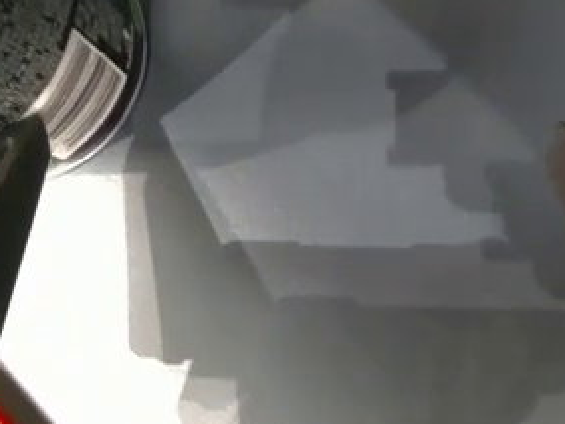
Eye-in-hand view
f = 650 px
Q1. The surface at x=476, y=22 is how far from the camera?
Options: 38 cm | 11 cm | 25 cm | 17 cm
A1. 17 cm

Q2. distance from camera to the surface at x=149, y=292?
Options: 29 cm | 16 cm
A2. 16 cm

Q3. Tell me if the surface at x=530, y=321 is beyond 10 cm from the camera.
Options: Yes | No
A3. Yes

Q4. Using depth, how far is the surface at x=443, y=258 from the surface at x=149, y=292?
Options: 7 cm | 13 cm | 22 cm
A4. 7 cm

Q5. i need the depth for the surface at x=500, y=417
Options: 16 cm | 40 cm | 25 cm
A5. 16 cm

